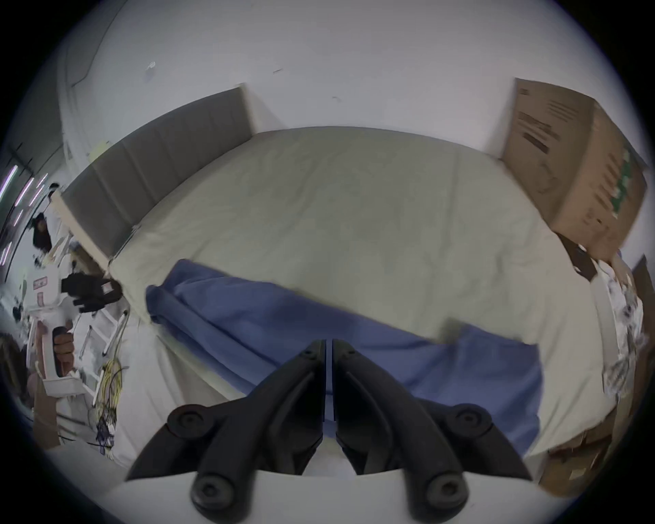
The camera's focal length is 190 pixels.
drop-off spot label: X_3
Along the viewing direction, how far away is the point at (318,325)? 25 cm
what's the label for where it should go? X_3
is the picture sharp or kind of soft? a bit soft and grainy
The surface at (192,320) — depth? 26 cm
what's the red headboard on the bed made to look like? the headboard is actually grey, with a padded, panelled look.
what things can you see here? bed, headboard, blue cloth, cardboard boxes, black gripper, cables
